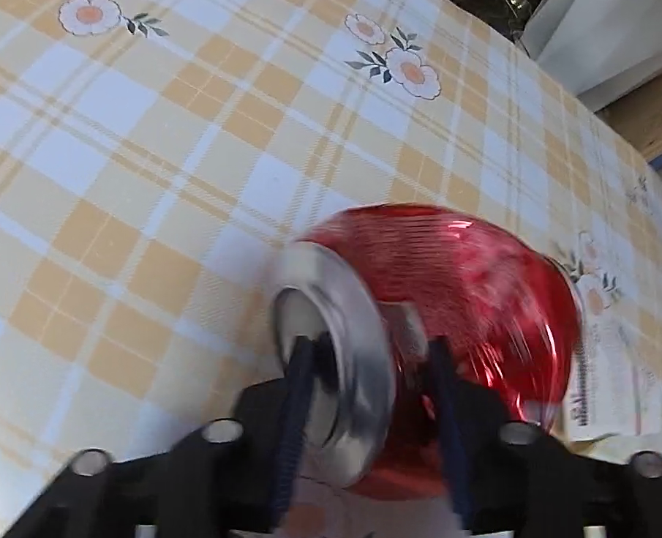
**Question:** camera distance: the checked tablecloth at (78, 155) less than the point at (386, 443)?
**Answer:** no

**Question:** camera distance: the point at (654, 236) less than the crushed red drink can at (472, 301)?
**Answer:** no

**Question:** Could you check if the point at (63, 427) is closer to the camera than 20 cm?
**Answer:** yes

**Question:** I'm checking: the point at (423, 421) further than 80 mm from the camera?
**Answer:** yes

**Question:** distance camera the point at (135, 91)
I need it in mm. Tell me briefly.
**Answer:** The z-distance from the camera to the point at (135, 91) is 158 mm.

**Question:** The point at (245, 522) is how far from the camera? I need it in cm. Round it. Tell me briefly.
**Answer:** Measured from the camera, the point at (245, 522) is 7 cm away.

